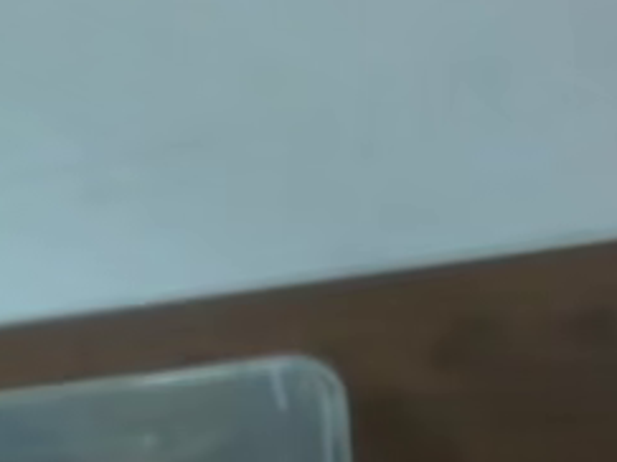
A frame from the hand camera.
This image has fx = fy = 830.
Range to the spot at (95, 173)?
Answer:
58.2 cm
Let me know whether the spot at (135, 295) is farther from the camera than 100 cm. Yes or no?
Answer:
No
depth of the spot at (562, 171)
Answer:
58.9 cm
